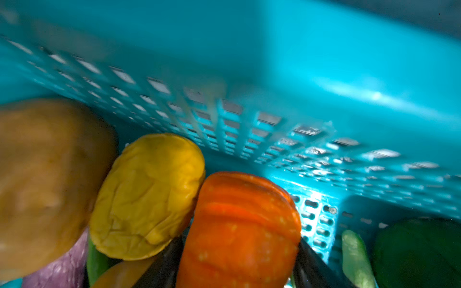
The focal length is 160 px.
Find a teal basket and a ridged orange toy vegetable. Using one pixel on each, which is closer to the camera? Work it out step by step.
Teal basket: pixel (312, 93), depth: about 3.1 cm
Ridged orange toy vegetable: pixel (240, 249), depth: about 6.9 cm
Depths: 3.1 < 6.9
Closer to the camera: teal basket
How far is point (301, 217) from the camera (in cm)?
13.0
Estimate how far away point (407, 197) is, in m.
0.085
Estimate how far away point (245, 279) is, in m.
0.067
